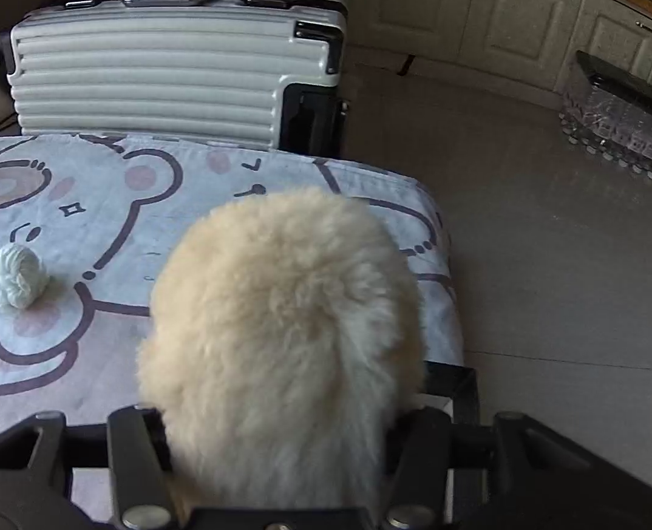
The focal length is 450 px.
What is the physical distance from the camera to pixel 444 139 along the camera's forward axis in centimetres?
107.3

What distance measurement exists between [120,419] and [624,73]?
1606 millimetres

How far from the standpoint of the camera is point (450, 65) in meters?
1.30

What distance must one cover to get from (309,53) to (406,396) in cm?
49.7

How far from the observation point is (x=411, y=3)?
117.0 centimetres

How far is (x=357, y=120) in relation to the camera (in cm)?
108.0

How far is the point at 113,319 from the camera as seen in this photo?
38.4cm

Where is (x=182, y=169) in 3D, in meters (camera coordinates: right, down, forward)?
(-0.180, -0.122, 0.545)

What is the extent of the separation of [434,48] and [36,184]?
1.19 m

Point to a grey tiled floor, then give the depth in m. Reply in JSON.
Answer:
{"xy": [576, 280], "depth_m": 0.783}

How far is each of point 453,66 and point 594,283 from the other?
0.84 meters

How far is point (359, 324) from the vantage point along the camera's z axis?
0.309 feet

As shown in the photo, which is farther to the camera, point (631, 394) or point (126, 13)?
point (631, 394)

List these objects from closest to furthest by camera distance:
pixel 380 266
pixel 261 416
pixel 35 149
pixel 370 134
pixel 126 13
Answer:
1. pixel 261 416
2. pixel 380 266
3. pixel 126 13
4. pixel 35 149
5. pixel 370 134

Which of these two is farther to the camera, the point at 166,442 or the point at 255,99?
the point at 255,99

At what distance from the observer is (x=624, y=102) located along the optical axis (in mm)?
1030

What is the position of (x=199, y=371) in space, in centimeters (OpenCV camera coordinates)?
(-2.5, 2.2, 8.8)

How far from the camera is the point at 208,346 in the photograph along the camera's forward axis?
89 millimetres
